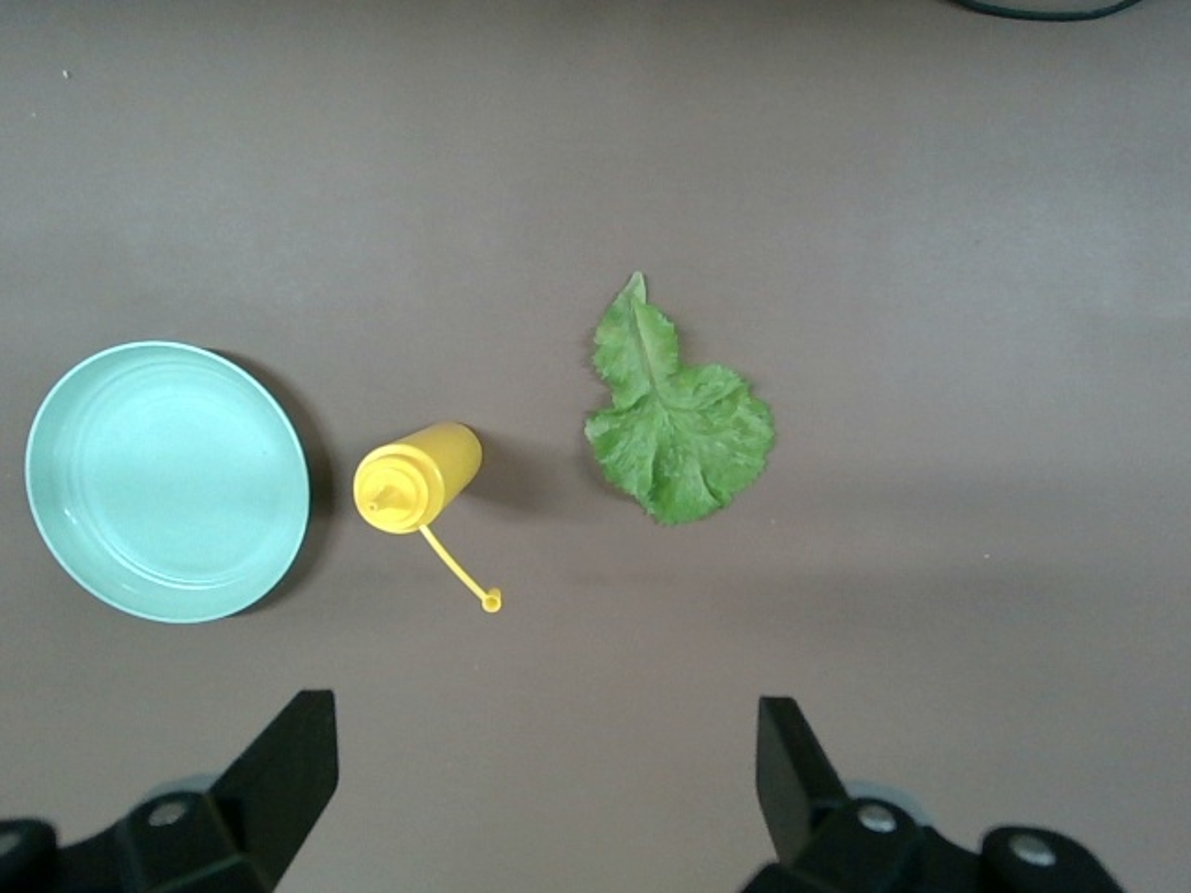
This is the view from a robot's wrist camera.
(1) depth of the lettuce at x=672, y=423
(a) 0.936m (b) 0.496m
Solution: b
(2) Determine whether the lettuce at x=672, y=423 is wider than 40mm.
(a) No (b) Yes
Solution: b
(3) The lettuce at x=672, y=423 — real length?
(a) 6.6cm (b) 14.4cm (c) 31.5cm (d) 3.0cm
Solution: b
